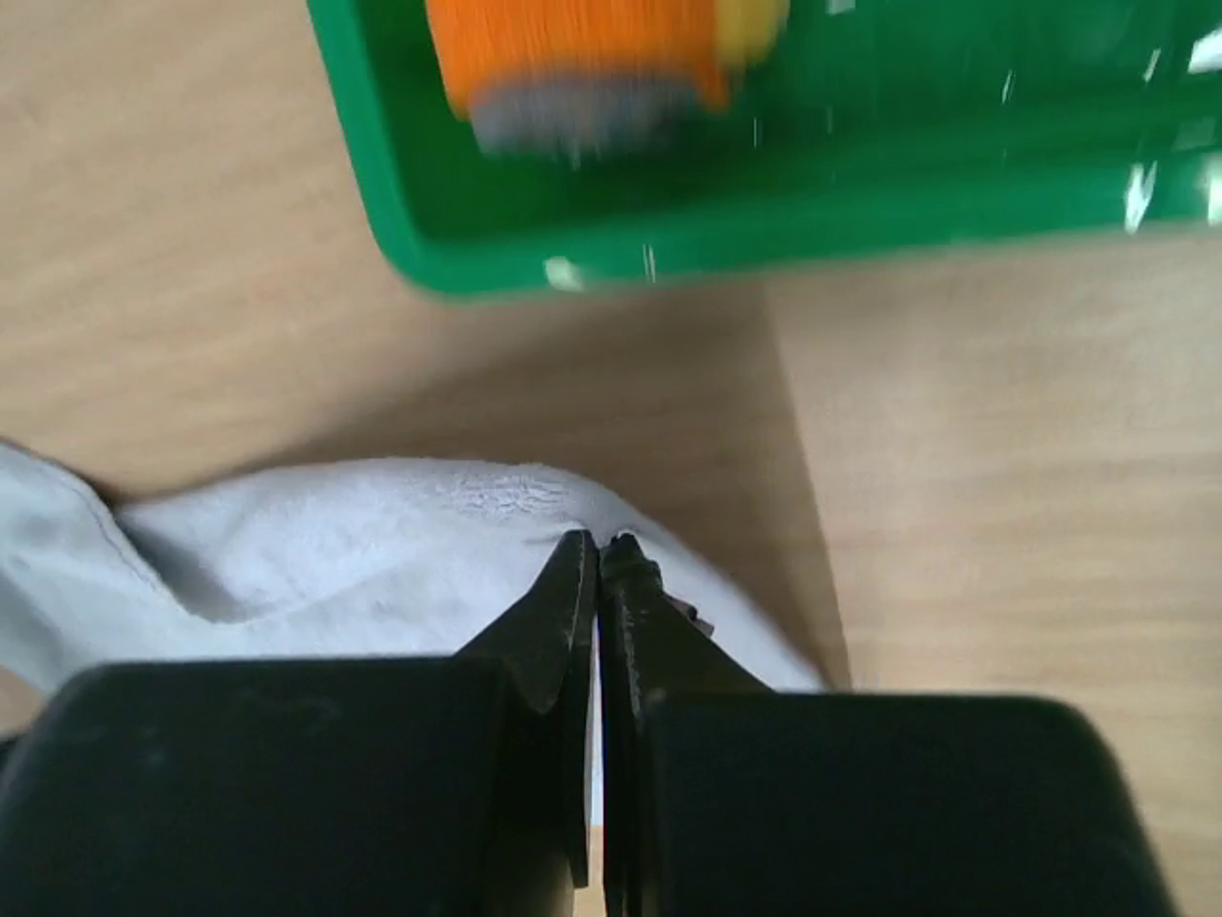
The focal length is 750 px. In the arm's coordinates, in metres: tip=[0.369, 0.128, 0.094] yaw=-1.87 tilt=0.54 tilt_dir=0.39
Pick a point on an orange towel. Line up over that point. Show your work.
Orange towel: at (493, 42)
Spot straight below the gripper: (705, 402)
Gap right in the image ≈ -0.028 m
Gap up in the image ≈ 0.090 m
Image right, in the arm's axes = (cos(yaw), sin(yaw)) = (cos(-1.87), sin(-1.87)) = (-0.295, -0.956)
Image up, in the arm's axes = (-sin(yaw), cos(yaw)) = (0.956, -0.295)
Move = gap right × image right + gap up × image up = -0.028 × (-0.295, -0.956) + 0.090 × (0.956, -0.295) = (0.094, 0.000) m
Target = tip + move = (0.369, 0.128) + (0.094, 0.000) = (0.463, 0.128) m
Distance to move = √(0.094² + 0.000²) = 0.094 m
Lined up before moving (within 0.02 m)? 0.094 ≥ 0.02, so no
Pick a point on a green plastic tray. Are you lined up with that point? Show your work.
Green plastic tray: at (902, 123)
Spot straight below the gripper: (705, 402)
Gap right in the image ≈ 0.043 m
Gap up in the image ≈ 0.076 m
Image right, in the arm's axes = (cos(yaw), sin(yaw)) = (cos(-1.87), sin(-1.87)) = (-0.295, -0.956)
Image up, in the arm's axes = (-sin(yaw), cos(yaw)) = (0.956, -0.295)
Move = gap right × image right + gap up × image up = 0.043 × (-0.295, -0.956) + 0.076 × (0.956, -0.295) = (0.060, -0.064) m
Target = tip + move = (0.369, 0.128) + (0.060, -0.064) = (0.429, 0.064) m
Distance to move = √(0.060² + (-0.064)²) = 0.088 m
Lined up (within 0.02 m)? 0.088 ≥ 0.02, so no
